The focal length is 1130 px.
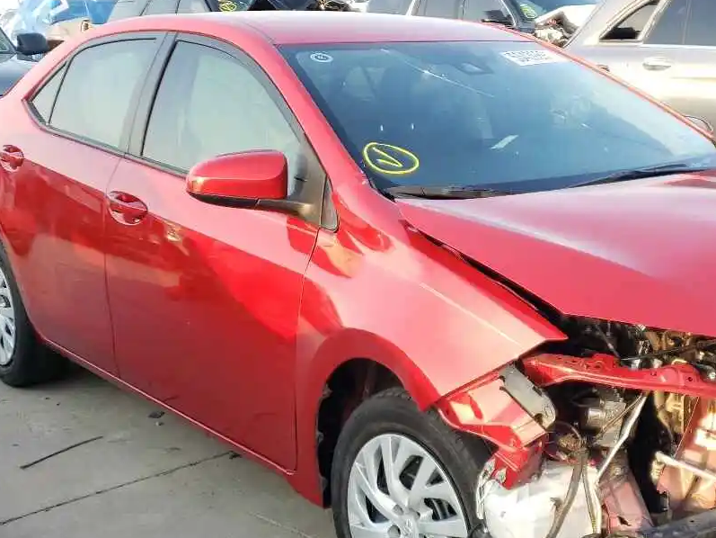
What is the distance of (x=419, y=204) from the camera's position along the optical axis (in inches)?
124

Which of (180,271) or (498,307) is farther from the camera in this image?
(180,271)

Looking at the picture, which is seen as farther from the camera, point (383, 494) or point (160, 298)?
point (160, 298)

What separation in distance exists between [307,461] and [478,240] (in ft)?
3.23

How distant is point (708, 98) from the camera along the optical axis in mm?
7061

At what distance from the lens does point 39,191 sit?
483 centimetres

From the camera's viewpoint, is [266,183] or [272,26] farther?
[272,26]

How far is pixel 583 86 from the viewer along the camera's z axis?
4.12 meters

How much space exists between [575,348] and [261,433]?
127 centimetres

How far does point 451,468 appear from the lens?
2839 mm

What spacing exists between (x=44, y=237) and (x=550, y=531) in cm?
289

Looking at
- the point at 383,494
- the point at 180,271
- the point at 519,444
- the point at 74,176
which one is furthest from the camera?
the point at 74,176

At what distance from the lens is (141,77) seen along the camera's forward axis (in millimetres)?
4382

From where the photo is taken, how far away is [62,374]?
5.59 metres

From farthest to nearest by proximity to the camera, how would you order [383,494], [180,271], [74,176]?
[74,176], [180,271], [383,494]

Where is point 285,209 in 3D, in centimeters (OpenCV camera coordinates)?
(-21, -18, 341)

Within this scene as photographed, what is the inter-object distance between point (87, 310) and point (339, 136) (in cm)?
162

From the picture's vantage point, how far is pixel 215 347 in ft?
12.4

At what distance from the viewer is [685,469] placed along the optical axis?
269 cm

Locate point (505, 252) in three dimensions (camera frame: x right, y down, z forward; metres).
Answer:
(0.37, -0.04, 2.81)

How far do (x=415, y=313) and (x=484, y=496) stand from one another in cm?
51

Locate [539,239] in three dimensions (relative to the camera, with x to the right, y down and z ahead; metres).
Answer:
(0.46, -0.07, 2.83)

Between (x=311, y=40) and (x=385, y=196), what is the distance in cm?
91
